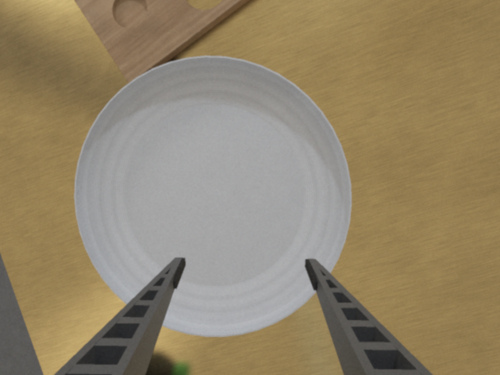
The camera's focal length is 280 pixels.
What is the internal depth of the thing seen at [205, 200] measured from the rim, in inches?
around 1.0 inches
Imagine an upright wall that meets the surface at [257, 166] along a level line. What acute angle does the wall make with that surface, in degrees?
around 90°
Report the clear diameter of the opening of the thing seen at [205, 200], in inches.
around 10.6 inches
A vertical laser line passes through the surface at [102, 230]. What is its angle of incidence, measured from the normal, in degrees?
around 28°
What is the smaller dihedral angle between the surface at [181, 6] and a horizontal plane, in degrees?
around 0°
